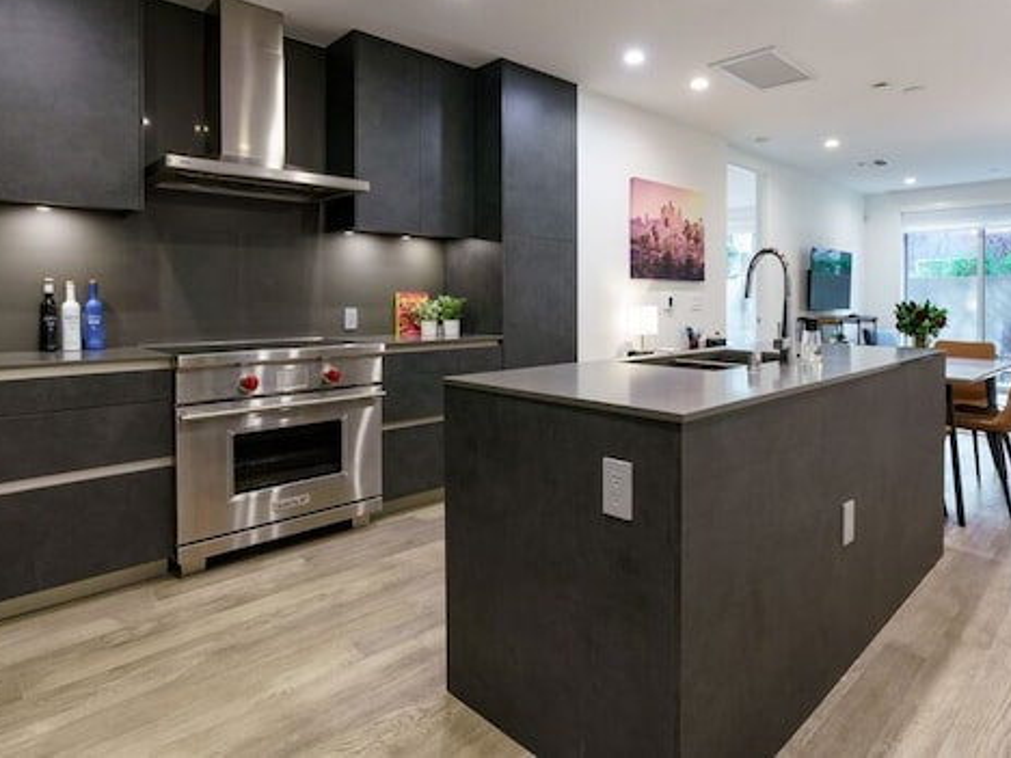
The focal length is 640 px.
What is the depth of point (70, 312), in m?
2.885
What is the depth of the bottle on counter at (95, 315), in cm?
296.3
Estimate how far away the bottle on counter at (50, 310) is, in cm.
288.9
